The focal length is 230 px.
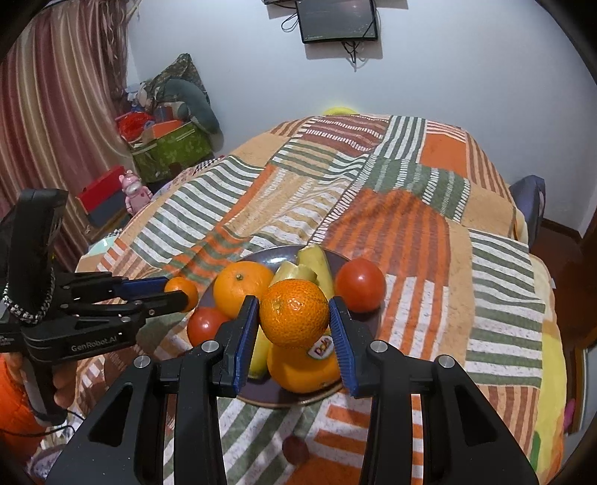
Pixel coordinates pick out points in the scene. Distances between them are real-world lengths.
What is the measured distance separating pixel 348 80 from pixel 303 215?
110.1cm

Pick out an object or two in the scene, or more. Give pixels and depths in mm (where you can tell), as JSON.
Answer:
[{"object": "monitor", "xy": [337, 18]}, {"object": "plate", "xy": [261, 257]}, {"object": "green storage box", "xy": [168, 149], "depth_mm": 1212}]

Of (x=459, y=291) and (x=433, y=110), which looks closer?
(x=459, y=291)

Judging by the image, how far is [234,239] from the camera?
1.144 feet

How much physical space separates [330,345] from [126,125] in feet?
6.024

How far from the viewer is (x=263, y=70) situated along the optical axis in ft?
3.508

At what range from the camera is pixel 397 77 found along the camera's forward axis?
2.804 feet

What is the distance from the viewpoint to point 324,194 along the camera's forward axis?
0.356 meters

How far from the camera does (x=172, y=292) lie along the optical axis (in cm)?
16.8

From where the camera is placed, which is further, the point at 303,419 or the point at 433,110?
the point at 433,110

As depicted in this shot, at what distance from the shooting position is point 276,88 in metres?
1.138

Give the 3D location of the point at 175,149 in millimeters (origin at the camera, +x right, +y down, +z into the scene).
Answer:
(-754, -634, 1258)

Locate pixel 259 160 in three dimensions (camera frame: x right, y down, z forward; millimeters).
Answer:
(-71, -189, 475)

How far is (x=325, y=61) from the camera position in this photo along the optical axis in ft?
3.062

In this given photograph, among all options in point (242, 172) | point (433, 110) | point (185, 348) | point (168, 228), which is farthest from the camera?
point (433, 110)

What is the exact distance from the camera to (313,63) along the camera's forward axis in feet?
3.158

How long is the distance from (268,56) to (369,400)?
1.502m

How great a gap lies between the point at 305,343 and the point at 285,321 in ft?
0.055
